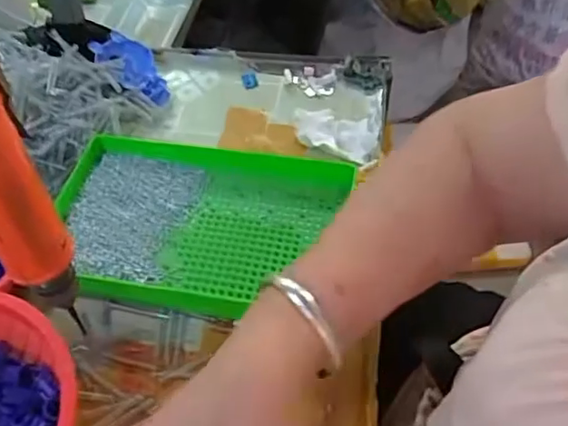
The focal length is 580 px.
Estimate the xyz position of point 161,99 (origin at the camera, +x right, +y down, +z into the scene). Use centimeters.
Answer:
(-13.1, -12.1, 60.3)

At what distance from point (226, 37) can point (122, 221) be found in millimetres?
1559

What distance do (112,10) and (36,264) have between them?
62.6 centimetres

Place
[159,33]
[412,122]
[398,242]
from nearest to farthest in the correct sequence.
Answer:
[398,242], [159,33], [412,122]

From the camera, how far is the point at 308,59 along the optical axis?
62.5 centimetres

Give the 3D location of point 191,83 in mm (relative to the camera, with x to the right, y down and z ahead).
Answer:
(-103, -144, 628)

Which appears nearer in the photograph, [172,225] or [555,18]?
[172,225]

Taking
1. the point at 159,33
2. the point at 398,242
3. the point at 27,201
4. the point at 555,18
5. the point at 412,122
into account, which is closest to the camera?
the point at 27,201

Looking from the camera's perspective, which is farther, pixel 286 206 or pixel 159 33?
pixel 159 33

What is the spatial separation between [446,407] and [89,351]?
25.5cm

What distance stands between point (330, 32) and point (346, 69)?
0.90 m

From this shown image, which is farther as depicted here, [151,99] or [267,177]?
[151,99]

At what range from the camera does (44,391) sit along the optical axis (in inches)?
14.88

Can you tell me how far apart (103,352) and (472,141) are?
0.991 feet

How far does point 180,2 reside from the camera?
2.653ft

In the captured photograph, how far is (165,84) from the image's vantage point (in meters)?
0.61

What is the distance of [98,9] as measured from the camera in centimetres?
80.0

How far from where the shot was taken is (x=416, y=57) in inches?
57.40

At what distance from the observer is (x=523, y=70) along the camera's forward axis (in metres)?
1.48

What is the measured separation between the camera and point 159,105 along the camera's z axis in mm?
603

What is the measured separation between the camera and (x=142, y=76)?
1.989ft

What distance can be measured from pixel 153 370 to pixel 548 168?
1.003 feet

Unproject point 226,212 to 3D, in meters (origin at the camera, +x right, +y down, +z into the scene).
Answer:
(-0.050, -0.001, 0.499)
